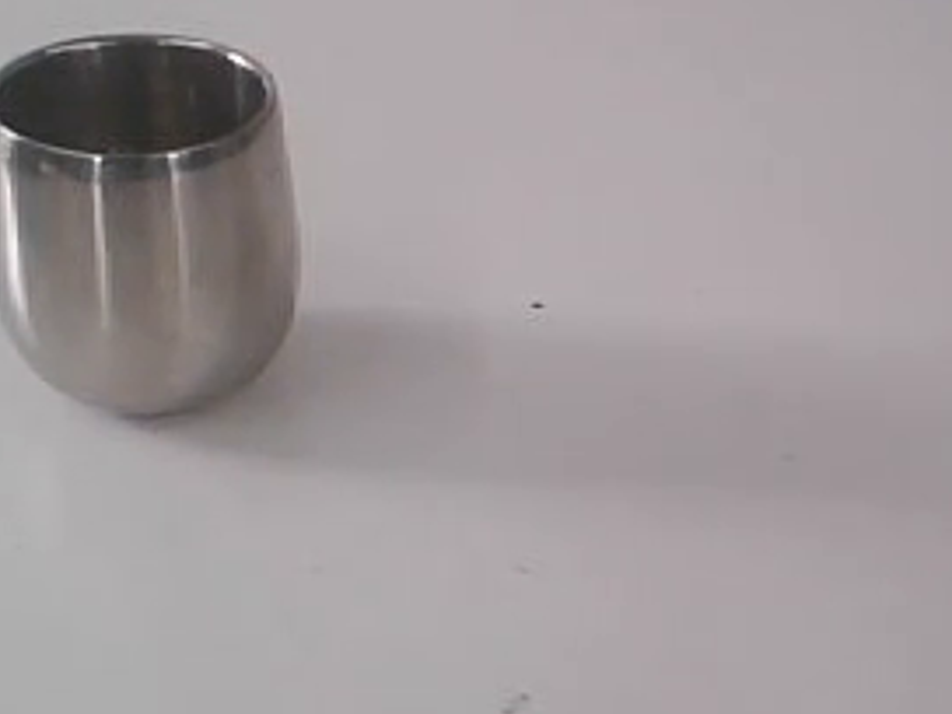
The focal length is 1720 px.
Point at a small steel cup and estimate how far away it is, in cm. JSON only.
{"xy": [138, 173], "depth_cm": 38.5}
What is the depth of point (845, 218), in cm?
53.4
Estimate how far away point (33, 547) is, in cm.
39.4
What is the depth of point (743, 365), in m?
0.465
